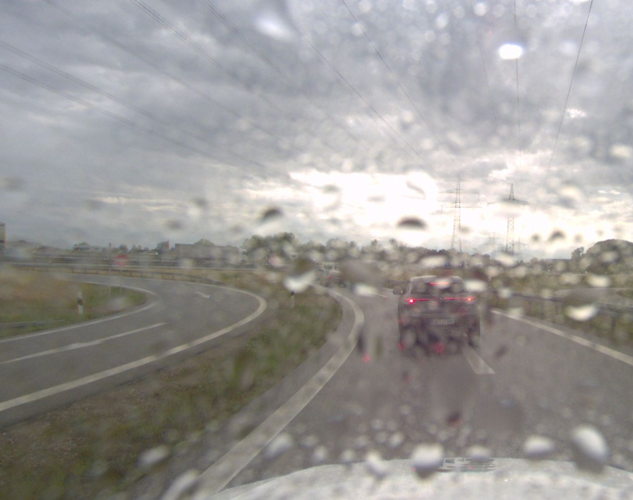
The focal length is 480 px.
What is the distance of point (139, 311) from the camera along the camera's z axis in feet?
79.3

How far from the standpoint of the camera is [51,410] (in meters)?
6.30

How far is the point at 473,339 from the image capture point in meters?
9.16

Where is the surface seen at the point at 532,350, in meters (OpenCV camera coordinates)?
(4.18, 1.93, 8.59)

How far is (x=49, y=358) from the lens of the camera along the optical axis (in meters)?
10.5

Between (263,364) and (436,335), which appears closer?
(263,364)

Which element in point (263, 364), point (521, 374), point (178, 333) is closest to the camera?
point (521, 374)

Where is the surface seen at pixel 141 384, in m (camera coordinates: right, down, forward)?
(-2.30, 1.88, 7.58)

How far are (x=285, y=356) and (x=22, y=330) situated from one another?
10.5 metres

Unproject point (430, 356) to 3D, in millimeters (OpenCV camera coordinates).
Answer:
(2244, 2061, 9174)

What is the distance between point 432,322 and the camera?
904 cm

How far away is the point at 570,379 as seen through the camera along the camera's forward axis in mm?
5979

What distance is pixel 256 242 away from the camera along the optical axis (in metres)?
36.9

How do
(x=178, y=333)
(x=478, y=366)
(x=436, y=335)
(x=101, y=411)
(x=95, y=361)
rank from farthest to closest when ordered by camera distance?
1. (x=178, y=333)
2. (x=95, y=361)
3. (x=436, y=335)
4. (x=478, y=366)
5. (x=101, y=411)

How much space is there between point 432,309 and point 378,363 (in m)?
1.75

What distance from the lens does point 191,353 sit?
10013 millimetres

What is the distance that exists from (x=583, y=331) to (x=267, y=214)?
28.1 meters

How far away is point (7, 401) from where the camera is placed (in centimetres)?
671

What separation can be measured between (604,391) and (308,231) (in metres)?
32.1

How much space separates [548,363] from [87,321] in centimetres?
1730

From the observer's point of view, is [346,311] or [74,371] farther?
[346,311]

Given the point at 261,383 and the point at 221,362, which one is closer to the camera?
the point at 261,383

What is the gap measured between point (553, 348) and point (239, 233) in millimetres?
29288
